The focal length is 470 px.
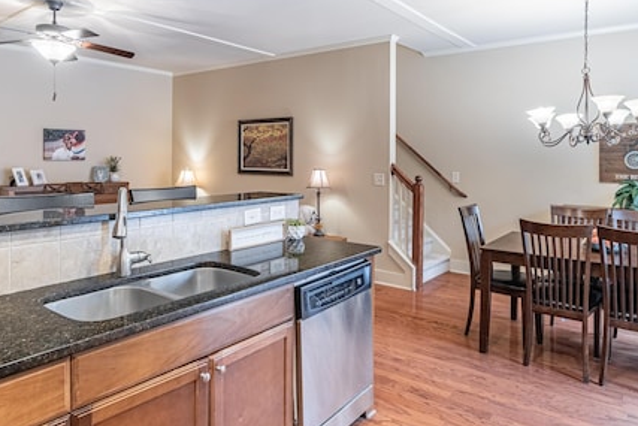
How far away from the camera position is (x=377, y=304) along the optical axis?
455cm

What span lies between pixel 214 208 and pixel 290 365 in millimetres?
851

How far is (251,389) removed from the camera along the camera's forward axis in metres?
1.84

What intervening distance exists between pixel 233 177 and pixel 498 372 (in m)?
4.47

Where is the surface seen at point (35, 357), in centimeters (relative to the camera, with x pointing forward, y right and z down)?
(119, -69, 35)

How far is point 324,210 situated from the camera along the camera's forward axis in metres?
5.63

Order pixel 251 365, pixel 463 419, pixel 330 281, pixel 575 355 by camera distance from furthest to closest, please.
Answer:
pixel 575 355 → pixel 463 419 → pixel 330 281 → pixel 251 365

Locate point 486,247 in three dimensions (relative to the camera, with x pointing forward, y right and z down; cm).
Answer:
(344, 123, 25)

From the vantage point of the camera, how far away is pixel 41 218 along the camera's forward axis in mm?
1806

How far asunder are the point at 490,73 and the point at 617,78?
4.10 ft

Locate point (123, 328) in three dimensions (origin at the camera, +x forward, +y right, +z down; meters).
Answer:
(1.38, -0.56, 0.33)

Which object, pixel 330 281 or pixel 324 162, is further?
pixel 324 162

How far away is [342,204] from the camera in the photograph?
5.47 meters

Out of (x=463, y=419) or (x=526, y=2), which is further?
(x=526, y=2)

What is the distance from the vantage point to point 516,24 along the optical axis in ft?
14.2

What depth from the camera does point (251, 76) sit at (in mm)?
6220

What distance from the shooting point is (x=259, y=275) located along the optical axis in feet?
6.35

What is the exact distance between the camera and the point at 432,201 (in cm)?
585

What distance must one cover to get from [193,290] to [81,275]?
47 cm

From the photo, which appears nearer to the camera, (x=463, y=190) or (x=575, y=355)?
(x=575, y=355)

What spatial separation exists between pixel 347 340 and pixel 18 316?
54.1 inches

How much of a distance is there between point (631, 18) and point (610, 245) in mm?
2548

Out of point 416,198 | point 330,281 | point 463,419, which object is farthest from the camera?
point 416,198
